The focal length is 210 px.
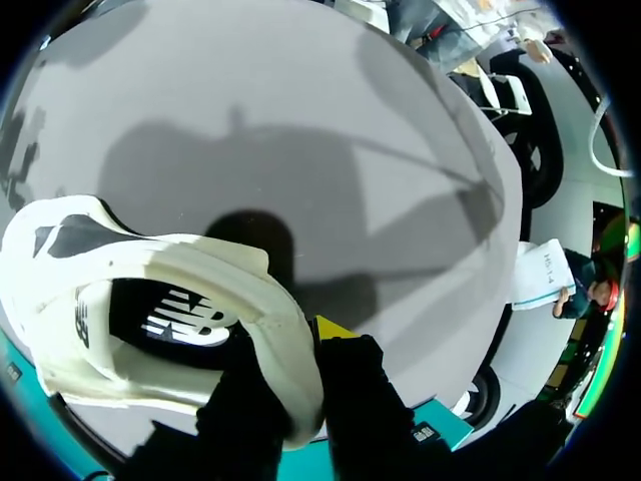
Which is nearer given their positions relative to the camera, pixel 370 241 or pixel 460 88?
pixel 370 241

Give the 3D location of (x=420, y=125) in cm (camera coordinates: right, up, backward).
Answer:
(13.3, 13.8, -20.9)

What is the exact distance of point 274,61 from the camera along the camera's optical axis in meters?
0.147

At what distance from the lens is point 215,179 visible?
0.147 m

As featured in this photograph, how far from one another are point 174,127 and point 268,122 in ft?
0.265

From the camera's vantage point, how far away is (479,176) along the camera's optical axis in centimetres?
26.5

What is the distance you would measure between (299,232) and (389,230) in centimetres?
9.3

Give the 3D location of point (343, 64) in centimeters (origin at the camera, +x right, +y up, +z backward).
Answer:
(3.3, 18.6, -16.9)

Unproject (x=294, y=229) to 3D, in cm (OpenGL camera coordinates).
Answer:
(-1.4, 0.7, -17.3)

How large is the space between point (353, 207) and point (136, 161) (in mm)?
196

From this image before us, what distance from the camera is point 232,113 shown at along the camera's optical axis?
5.67 inches

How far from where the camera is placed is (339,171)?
0.180 metres

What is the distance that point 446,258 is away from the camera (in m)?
0.245

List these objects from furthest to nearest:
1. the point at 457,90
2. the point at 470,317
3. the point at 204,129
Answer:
the point at 470,317 → the point at 457,90 → the point at 204,129

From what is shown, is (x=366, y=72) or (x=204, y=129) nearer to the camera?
(x=204, y=129)

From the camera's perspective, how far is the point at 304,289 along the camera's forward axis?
7.13 inches

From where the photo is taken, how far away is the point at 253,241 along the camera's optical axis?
16.2 cm

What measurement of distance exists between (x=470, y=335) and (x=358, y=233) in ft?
1.244

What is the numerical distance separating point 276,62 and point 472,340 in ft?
1.913

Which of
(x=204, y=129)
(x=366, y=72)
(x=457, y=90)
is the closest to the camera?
(x=204, y=129)

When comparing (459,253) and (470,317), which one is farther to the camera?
(470,317)

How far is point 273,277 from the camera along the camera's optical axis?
0.560 feet

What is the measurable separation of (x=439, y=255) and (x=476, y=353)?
0.399m
